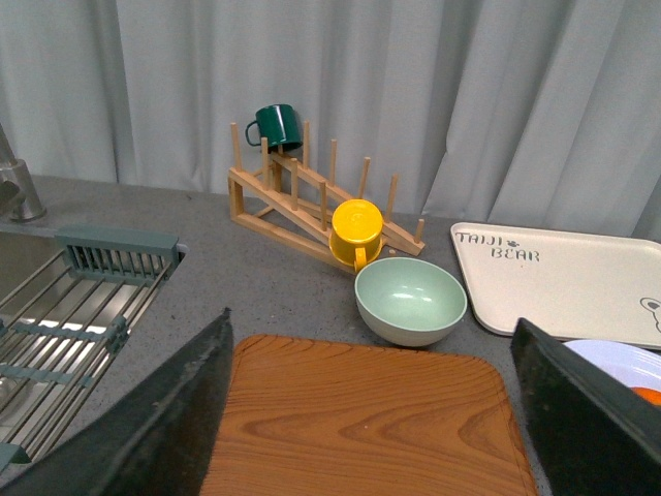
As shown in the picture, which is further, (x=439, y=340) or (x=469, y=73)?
(x=469, y=73)

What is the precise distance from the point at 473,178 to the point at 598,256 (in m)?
0.258

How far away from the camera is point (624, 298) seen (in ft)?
2.043

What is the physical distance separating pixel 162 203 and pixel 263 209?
0.646ft

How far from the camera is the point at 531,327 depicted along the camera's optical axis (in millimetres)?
94

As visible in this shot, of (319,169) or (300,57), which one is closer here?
(300,57)

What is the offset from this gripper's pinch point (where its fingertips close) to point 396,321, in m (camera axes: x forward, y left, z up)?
(0.438, -0.076, -0.069)

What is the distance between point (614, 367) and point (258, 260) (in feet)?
1.599

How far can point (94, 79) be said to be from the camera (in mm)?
732

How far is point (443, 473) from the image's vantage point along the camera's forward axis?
37.0 cm

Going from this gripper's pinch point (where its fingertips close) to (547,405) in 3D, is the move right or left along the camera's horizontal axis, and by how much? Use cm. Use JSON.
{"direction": "right", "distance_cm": 3.5}

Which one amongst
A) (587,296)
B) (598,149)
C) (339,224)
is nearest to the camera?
(339,224)

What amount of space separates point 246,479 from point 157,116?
2.112 feet

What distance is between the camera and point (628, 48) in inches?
24.02

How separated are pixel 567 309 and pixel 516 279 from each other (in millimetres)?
84

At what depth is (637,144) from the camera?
0.679m

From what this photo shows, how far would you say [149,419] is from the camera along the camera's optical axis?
6.5 centimetres

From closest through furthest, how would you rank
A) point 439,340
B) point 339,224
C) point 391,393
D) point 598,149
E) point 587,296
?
point 391,393 → point 439,340 → point 339,224 → point 587,296 → point 598,149

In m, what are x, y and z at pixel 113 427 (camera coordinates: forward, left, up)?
(0.064, 0.034, -0.027)

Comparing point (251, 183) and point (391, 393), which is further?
point (251, 183)

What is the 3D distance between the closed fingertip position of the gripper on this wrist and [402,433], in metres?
0.344

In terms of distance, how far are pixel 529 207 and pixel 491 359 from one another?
1.224 feet

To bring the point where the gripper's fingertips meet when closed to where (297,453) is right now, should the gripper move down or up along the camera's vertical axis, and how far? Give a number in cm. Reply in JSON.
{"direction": "down", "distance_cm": 16.4}

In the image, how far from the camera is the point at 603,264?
2.305ft

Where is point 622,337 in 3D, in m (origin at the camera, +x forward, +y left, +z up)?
(0.546, -0.391, -0.110)

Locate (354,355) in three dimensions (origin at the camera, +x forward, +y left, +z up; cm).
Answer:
(47.9, -2.9, -11.7)

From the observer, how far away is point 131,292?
65.3 cm
